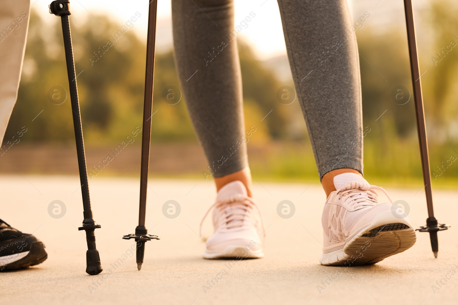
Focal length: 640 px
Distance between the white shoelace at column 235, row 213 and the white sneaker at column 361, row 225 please The real-world distance between the white shoelace at column 235, row 213 and the white sneaker at column 361, row 225 is approximately 36.4 centimeters.
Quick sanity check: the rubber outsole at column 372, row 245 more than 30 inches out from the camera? yes
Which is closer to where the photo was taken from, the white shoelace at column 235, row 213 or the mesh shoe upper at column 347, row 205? The nearer to the camera, of the white shoelace at column 235, row 213 and the mesh shoe upper at column 347, row 205, is the mesh shoe upper.
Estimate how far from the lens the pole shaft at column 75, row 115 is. Relative to the camera, the pole shaft at column 75, row 115 sits at a depth of 103.7 centimeters.
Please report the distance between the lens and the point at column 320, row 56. From the lens, the point at column 320, row 56 is about 104.0 centimeters away.
